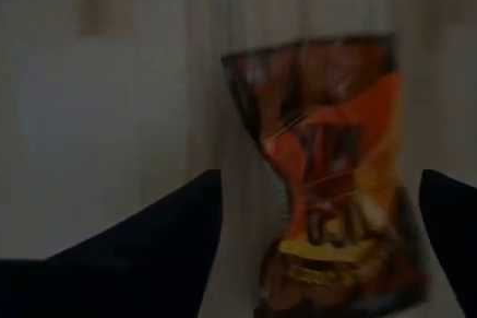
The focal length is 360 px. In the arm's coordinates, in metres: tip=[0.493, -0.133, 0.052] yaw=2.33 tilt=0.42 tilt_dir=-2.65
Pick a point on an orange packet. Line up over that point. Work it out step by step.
Orange packet: at (333, 171)
Where the gripper would land: (307, 172)
Offset right in the picture ~ 0.011 m
Offset up in the picture ~ 0.000 m
Picture right, in the arm's axes = (cos(yaw), sin(yaw)) = (cos(2.33), sin(2.33)) = (-0.688, 0.725)
Picture up, in the arm's axes = (-sin(yaw), cos(yaw)) = (-0.725, -0.688)
Move = offset right * picture right + offset up * picture up = 0.011 * (-0.688, 0.725) + 0.000 * (-0.725, -0.688) = (-0.008, 0.008) m
New position = tip + move = (0.493, -0.133) + (-0.008, 0.008) = (0.485, -0.125) m
Length of the move = sqrt((-0.008)**2 + 0.008**2) = 0.011 m
Lined up before the move (within 0.02 m)? 0.011 < 0.02, so yes
